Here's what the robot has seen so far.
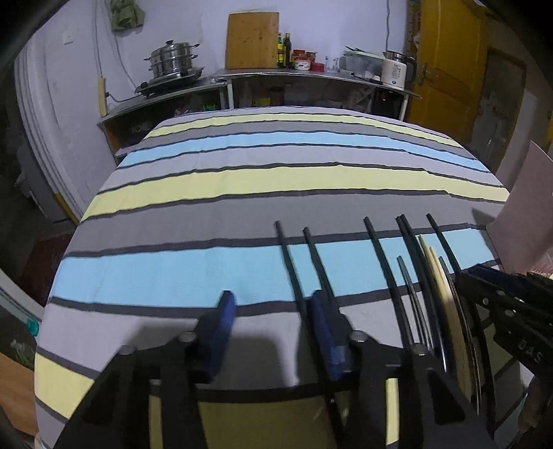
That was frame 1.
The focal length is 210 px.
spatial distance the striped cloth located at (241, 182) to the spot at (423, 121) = 158 centimetres
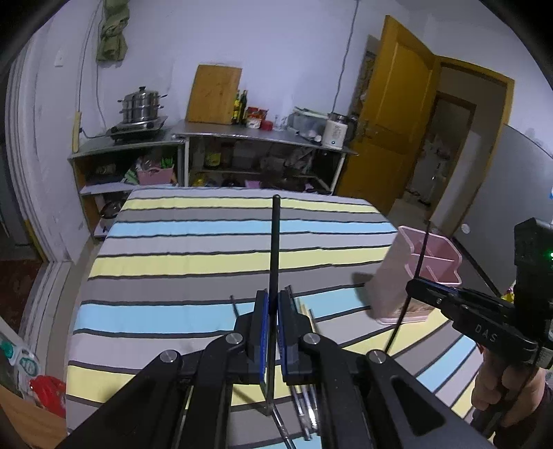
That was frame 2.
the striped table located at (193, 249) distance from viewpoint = 36 centimetres
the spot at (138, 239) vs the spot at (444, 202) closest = The spot at (138, 239)
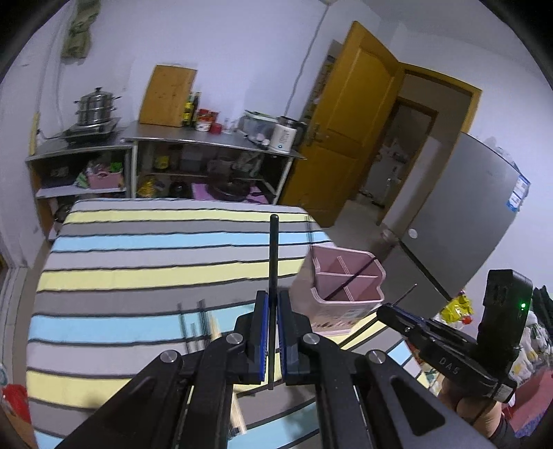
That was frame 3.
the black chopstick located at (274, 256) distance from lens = 11 centimetres
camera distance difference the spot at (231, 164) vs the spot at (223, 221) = 98 centimetres
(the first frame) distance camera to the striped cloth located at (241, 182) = 20 centimetres
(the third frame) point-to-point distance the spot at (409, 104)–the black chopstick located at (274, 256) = 353 centimetres
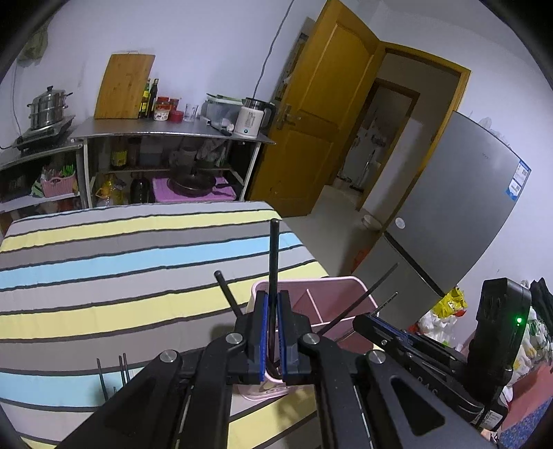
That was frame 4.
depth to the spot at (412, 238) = 89 centimetres
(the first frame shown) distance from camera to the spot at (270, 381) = 9 centimetres
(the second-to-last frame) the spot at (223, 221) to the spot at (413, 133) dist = 361 centimetres
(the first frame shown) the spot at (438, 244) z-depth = 15 centimetres
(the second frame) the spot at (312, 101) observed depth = 140 centimetres
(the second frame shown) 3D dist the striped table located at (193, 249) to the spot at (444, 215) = 319 centimetres
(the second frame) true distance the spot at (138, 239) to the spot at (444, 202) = 330 centimetres
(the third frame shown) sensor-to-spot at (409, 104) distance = 217 centimetres
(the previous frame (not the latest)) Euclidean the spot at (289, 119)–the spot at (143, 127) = 94 centimetres
